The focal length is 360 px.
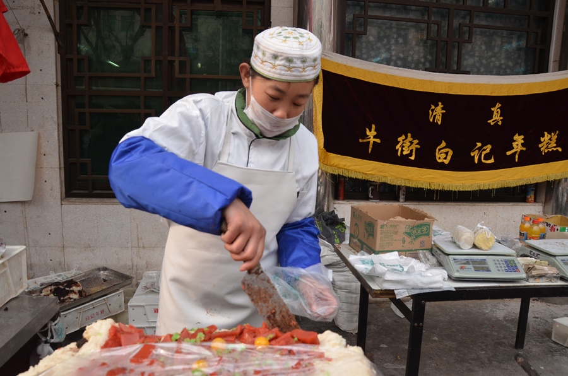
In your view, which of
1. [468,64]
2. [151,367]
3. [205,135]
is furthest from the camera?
[468,64]

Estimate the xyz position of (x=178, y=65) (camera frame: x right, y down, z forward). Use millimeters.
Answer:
(-1158, -1352, 3961)

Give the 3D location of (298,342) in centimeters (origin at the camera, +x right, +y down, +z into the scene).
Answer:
(5, 52, 120)

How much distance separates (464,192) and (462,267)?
2.49 meters

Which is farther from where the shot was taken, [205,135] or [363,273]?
[363,273]

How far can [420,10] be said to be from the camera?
168 inches

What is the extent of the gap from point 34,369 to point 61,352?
0.26 feet

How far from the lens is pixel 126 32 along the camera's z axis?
12.9ft

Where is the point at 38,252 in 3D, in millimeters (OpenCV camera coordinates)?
(-2738, 715, 4016)

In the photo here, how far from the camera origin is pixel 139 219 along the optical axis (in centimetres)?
405

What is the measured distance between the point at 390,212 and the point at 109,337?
2.59 meters

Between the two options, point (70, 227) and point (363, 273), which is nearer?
point (363, 273)

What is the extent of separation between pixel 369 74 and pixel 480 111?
143cm

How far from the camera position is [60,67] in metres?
3.86

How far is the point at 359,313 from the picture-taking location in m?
3.08

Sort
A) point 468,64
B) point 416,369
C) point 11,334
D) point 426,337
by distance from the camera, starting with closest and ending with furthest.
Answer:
point 11,334
point 416,369
point 426,337
point 468,64

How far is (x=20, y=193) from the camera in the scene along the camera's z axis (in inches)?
151

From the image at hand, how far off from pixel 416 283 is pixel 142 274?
313 centimetres

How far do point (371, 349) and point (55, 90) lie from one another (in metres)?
4.14

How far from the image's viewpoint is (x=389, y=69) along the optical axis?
151 inches

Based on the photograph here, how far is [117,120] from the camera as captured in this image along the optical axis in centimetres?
404

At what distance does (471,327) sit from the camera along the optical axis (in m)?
3.80

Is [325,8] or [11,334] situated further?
[325,8]
